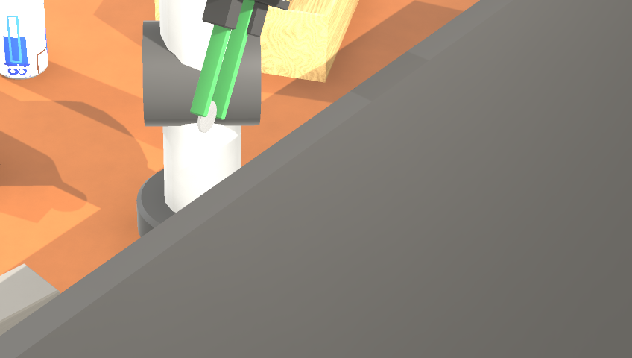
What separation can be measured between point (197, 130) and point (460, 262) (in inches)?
10.47

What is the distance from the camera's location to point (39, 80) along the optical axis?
60.33 inches

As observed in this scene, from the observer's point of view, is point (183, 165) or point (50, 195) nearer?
point (183, 165)

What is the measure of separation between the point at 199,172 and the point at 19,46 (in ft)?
1.08

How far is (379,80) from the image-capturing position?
1.11m

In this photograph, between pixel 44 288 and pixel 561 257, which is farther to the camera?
pixel 561 257

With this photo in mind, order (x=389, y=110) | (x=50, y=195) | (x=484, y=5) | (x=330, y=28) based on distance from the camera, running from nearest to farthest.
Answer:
(x=389, y=110)
(x=484, y=5)
(x=50, y=195)
(x=330, y=28)

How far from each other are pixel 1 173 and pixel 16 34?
0.17m

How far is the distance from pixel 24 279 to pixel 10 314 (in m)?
0.04

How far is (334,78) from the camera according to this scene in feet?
5.11

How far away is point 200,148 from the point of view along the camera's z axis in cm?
125.7

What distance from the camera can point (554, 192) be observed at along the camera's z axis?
1.46 m

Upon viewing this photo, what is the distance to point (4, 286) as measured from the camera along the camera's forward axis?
3.966 ft

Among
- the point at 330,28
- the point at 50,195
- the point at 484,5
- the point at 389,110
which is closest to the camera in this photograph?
the point at 389,110

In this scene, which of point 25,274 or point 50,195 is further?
point 50,195

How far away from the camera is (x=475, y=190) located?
4.267ft

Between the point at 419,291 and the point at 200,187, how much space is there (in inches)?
8.04

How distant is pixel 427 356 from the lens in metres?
1.36

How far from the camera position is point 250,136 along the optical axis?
1.47 metres

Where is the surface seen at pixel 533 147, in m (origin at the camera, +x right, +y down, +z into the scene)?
(0.195, -0.028, 1.369)

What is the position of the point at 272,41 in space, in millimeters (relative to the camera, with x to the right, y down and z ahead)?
(-44, -139, 1535)

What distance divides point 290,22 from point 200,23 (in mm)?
343

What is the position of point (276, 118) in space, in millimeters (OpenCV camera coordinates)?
(-39, -60, 1493)
